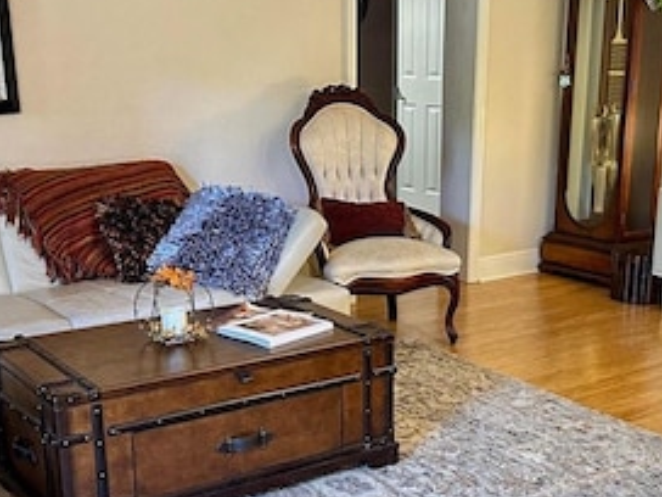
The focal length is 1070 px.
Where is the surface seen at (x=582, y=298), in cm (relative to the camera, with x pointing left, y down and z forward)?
(-130, 26, 545)

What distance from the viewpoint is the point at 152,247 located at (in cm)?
412

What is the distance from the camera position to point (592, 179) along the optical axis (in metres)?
5.78

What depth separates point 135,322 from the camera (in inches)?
133

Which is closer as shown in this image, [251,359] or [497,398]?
[251,359]

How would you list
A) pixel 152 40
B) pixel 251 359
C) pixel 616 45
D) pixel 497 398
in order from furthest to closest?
pixel 616 45 > pixel 152 40 > pixel 497 398 > pixel 251 359

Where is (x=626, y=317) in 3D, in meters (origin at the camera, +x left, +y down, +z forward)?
(-1.42, 0.34, 5.09)

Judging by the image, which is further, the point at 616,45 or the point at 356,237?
the point at 616,45

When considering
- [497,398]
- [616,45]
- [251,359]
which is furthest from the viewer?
[616,45]

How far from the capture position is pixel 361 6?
266 inches

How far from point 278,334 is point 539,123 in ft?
10.5

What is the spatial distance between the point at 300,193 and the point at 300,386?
220 centimetres

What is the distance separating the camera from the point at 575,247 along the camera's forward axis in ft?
19.0

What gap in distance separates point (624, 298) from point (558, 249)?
628 millimetres

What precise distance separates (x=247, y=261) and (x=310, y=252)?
0.91ft

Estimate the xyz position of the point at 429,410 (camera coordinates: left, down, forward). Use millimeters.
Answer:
(-356, 584, 3799)

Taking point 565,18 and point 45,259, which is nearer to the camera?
point 45,259

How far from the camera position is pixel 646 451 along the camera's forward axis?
3.39 meters

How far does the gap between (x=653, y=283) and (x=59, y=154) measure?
2940mm

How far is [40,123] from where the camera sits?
4466 mm

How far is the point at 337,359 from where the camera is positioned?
124 inches

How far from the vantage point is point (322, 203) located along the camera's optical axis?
483 cm

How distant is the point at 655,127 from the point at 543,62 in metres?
0.70
